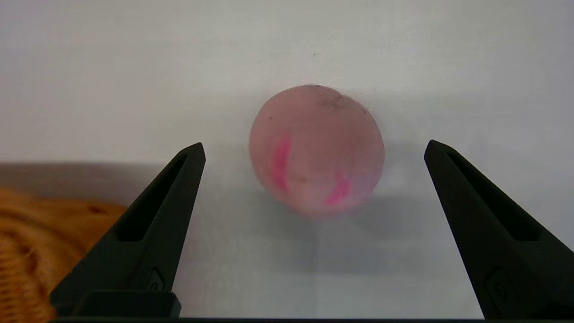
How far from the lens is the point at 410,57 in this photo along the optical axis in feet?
0.569

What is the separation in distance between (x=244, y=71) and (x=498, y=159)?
6.64 inches

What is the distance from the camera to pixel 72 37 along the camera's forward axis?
0.619 ft

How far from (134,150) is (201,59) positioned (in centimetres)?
7.7

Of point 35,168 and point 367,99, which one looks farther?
point 35,168

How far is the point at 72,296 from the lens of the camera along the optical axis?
0.062 meters

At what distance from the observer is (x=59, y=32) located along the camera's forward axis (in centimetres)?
18.9

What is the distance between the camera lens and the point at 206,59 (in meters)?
0.184

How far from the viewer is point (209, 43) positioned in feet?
0.596

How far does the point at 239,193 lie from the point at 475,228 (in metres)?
0.141

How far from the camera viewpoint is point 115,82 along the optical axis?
191 mm

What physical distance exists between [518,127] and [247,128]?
167 mm

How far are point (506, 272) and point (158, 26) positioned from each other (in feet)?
0.690

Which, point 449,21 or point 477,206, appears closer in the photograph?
point 477,206

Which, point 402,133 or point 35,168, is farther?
point 35,168

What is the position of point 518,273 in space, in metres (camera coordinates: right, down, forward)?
(0.057, 0.027, 0.071)

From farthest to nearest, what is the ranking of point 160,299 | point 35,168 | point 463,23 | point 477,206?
1. point 35,168
2. point 463,23
3. point 477,206
4. point 160,299

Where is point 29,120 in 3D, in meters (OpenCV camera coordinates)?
(-0.180, -0.030, 0.201)

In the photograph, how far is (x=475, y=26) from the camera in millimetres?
168

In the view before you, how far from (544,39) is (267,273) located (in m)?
0.223

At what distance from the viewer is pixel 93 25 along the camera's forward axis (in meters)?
0.186

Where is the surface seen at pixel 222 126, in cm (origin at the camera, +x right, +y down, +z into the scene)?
(-4.3, -2.4, 19.0)

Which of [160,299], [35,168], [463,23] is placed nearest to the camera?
[160,299]
